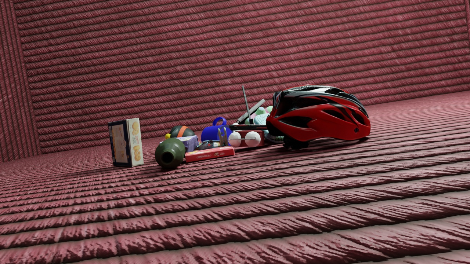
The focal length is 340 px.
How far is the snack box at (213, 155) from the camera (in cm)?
94.1
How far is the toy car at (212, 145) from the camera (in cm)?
103.1
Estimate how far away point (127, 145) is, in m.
1.027
